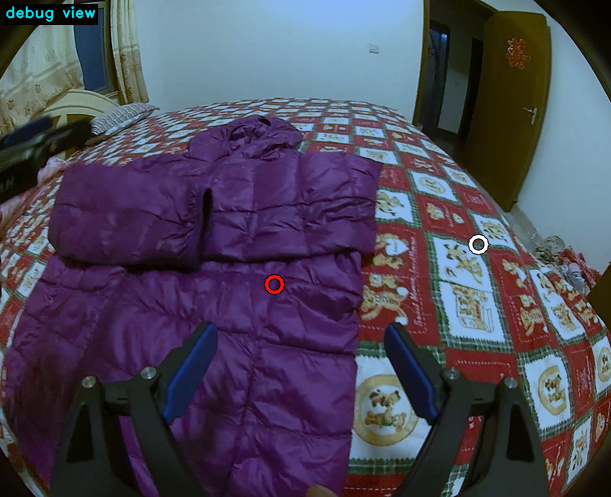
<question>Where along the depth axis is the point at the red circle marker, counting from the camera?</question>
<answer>That's 18.0 cm.</answer>
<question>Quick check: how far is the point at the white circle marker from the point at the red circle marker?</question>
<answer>Straight line: 26.1 cm.</answer>
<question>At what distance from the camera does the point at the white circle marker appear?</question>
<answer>I'd estimate 24.6 cm.</answer>
